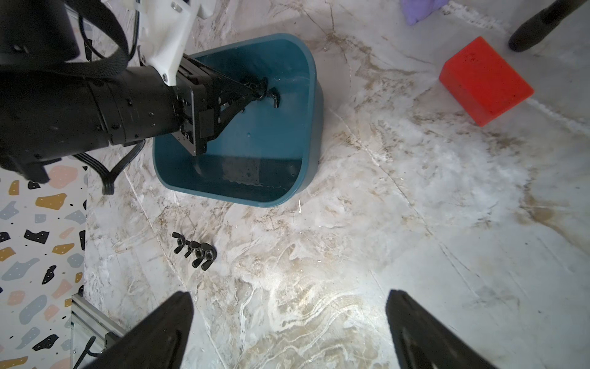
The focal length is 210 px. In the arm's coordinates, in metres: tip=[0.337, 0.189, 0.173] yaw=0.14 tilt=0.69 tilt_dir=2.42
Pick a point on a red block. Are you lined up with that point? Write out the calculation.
Red block: at (485, 80)
Going straight down, the gripper lands at: (357, 238)
Gap right in the image ≈ 0.101 m
Gap up in the image ≈ 0.129 m
Image right, in the arm's axes = (cos(yaw), sin(yaw)) = (cos(0.14), sin(0.14)) = (0.990, 0.140)
Image up, in the arm's axes = (-sin(yaw), cos(yaw)) = (-0.140, 0.990)
Move = gap right × image right + gap up × image up = 0.101 × (0.990, 0.140) + 0.129 × (-0.140, 0.990) = (0.082, 0.142) m
Goal = tip + move = (0.337, 0.189) + (0.082, 0.142) = (0.419, 0.331) m
Distance to move = √(0.082² + 0.142²) = 0.164 m
Lined up (within 0.02 m)? 0.164 ≥ 0.02, so no
